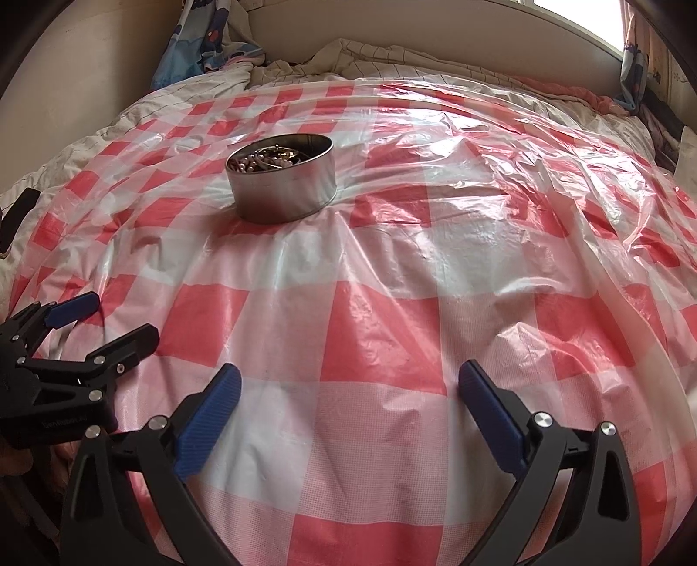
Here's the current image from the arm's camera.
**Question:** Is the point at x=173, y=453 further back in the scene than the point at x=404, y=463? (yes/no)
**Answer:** No

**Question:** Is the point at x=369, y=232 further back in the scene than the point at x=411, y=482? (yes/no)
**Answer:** Yes

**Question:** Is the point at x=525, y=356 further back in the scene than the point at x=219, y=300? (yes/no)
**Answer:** No

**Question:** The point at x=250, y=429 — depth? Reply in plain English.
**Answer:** Approximately 9.3 cm.

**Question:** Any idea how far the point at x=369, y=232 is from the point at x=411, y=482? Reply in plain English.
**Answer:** Close to 14.3 cm.

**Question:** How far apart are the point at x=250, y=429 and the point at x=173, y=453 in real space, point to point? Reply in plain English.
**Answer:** Just about 4.0 cm.

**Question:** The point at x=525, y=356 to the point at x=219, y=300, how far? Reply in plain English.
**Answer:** The distance is about 16.9 cm.

